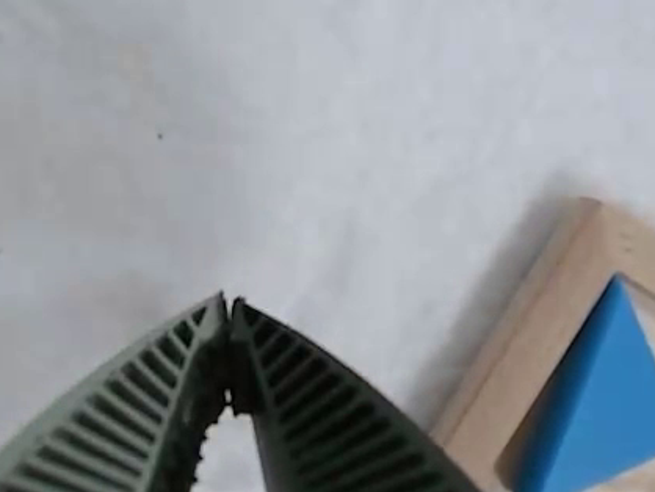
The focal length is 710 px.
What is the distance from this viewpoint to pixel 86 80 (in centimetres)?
12.4

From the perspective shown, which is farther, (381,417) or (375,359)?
(375,359)

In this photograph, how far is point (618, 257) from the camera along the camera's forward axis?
0.13m

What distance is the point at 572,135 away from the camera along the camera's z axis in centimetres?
13.5

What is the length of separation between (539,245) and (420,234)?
2.3cm

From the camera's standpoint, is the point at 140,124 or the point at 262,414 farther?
the point at 140,124

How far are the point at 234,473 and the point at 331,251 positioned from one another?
4.7 centimetres

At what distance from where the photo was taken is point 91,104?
12.5 cm

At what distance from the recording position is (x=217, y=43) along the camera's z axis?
0.13 m

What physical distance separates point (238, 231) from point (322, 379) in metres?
0.04

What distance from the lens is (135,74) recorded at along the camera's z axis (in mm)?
125

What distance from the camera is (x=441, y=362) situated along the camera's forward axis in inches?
5.50

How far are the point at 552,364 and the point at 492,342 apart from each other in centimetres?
1.1

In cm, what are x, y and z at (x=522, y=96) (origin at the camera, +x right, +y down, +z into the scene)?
(3.6, -2.8, 13.3)

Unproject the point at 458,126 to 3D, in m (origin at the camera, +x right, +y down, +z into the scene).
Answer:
(0.024, -0.022, 0.133)

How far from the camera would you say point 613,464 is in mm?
136

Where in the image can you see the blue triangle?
(605, 400)
